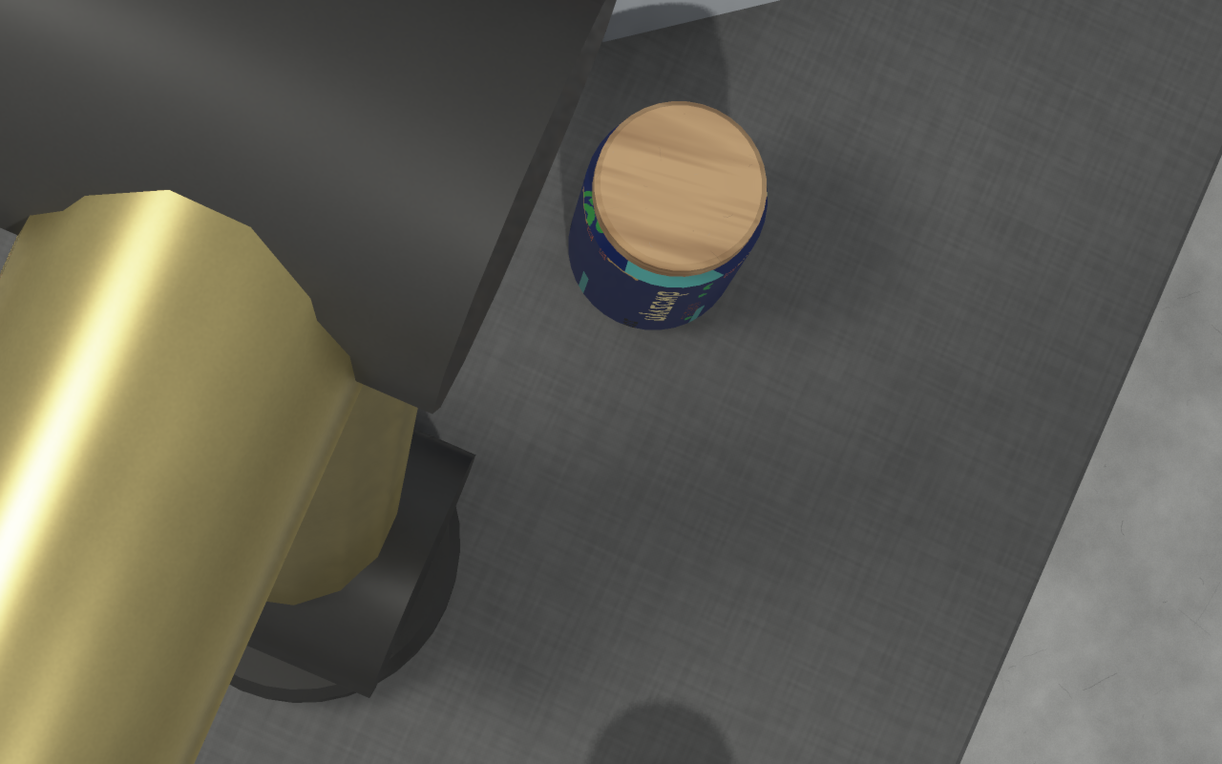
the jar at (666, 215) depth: 928 mm
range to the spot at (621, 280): 960 mm
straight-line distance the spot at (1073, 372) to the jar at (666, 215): 210 mm
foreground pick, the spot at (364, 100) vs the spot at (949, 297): the spot at (364, 100)
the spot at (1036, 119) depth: 1064 mm
